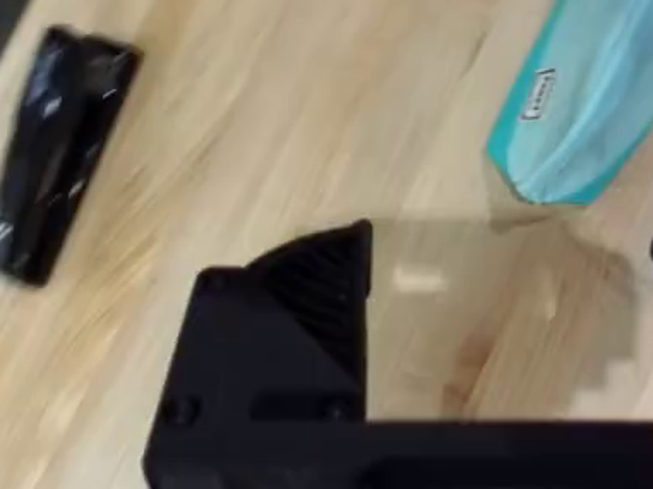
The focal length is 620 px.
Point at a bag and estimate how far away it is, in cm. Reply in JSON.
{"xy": [628, 36], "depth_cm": 32.0}
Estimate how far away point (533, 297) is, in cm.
39.5
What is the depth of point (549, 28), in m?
0.386
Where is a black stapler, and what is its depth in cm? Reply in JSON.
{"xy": [60, 148], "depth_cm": 41.4}
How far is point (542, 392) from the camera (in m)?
0.386
